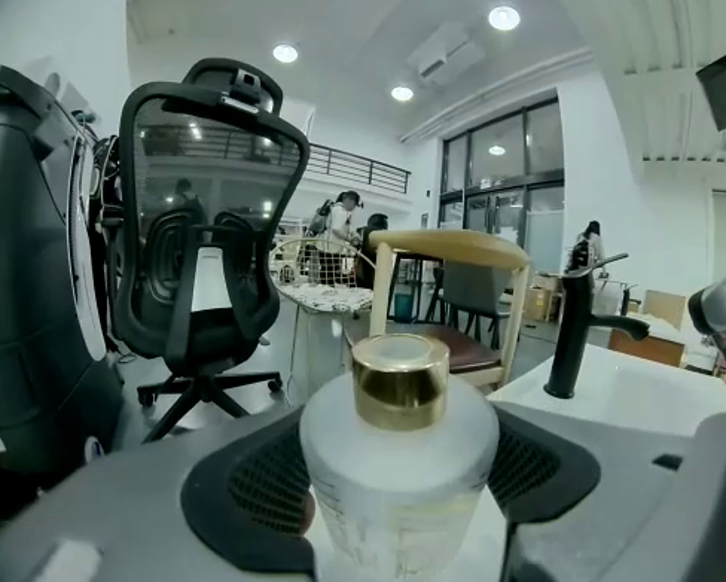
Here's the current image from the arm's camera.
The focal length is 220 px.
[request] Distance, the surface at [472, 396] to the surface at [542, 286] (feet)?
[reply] 12.8 ft.
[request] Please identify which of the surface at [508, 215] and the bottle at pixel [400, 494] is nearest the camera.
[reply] The bottle at pixel [400, 494].
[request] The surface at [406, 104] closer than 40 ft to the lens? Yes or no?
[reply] Yes.
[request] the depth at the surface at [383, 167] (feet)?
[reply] 19.7 ft.
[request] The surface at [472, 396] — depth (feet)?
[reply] 0.2 ft.
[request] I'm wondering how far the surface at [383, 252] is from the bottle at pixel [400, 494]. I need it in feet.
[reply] 1.2 ft.
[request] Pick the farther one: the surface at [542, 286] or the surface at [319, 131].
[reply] The surface at [319, 131].
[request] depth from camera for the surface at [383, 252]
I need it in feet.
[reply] 1.3 ft.
